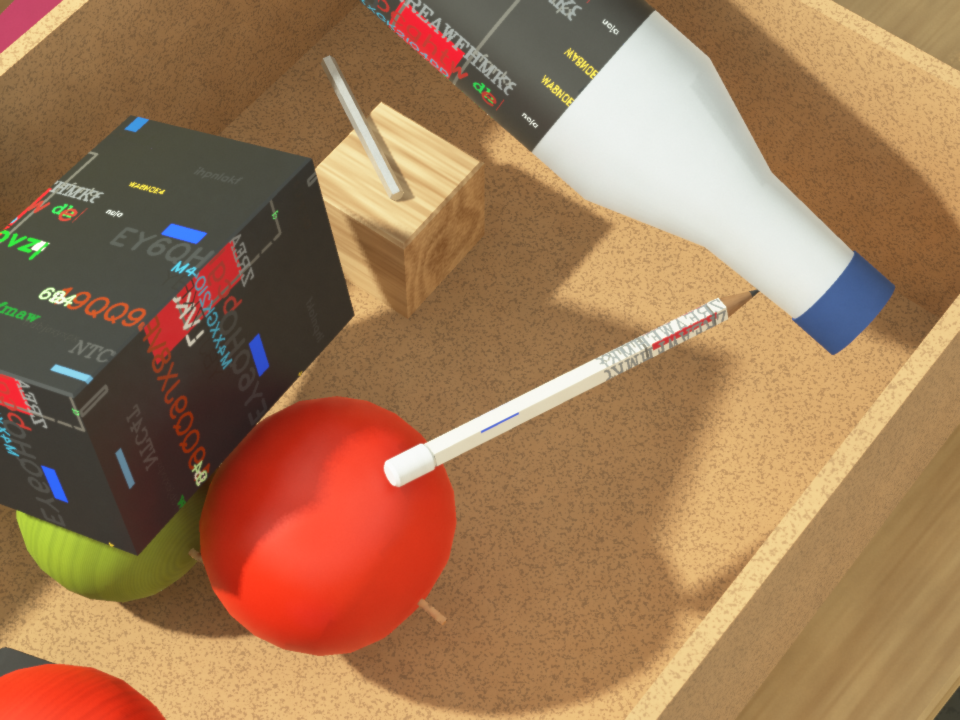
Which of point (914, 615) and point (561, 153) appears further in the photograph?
point (914, 615)

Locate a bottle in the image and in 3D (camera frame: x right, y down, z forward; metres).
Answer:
[645,139], at (0.051, -0.068, 0.620)

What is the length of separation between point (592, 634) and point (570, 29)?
20.1cm

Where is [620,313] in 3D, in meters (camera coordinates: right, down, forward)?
(0.052, -0.017, 0.741)

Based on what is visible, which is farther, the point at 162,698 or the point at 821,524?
the point at 162,698

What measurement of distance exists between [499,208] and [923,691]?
239 mm

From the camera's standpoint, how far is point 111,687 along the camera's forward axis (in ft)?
1.935

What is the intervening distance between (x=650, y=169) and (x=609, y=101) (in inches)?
0.98

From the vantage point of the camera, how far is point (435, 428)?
0.716 m

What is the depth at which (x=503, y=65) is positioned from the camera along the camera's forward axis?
62.3 cm

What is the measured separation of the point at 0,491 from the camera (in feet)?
2.011

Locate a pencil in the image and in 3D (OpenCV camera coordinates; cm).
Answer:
(560,389), at (2.5, 0.9, 62.2)

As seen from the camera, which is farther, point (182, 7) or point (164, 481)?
point (182, 7)

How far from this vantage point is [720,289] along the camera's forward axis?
2.450ft

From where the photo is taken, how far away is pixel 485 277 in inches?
29.51

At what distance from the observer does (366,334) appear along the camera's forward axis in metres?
0.736

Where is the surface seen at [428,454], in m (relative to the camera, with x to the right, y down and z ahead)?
(-0.015, 0.028, 0.604)

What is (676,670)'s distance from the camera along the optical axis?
542 millimetres

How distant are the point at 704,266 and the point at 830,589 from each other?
138mm
